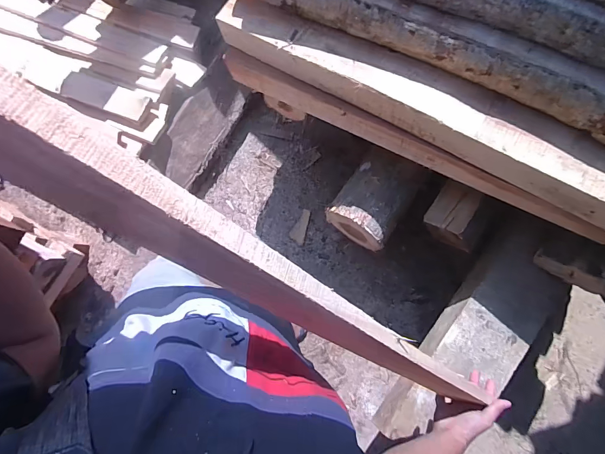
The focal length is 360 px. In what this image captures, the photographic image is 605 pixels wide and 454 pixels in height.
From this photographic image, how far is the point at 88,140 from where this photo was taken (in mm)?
178

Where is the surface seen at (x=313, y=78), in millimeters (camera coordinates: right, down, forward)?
(26, -361, 864)

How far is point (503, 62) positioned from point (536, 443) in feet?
5.354

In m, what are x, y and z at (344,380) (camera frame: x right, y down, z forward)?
(0.172, 0.625, 1.445)

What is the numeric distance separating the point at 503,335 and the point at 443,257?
17.76 inches

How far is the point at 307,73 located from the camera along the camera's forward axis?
0.865m

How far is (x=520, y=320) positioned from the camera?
104.6 centimetres

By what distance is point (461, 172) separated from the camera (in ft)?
2.859

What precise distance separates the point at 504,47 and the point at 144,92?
3.695 ft

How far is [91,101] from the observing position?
4.065ft

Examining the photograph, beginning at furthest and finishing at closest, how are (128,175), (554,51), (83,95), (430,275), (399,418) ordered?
1. (430,275)
2. (83,95)
3. (399,418)
4. (554,51)
5. (128,175)

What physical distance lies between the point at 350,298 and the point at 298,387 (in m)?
1.121

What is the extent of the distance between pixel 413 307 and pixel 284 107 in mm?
954

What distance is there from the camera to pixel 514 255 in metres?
1.019

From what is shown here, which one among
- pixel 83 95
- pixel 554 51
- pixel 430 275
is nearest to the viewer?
pixel 554 51

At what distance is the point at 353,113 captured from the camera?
0.892 meters

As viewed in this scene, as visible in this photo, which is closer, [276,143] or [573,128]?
[573,128]

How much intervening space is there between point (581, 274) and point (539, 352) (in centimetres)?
76.7

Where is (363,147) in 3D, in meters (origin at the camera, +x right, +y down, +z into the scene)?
(0.254, -0.330, 1.474)

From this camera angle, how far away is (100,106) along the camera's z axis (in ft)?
4.048

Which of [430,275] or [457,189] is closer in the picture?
[457,189]

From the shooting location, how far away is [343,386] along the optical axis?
4.732 ft
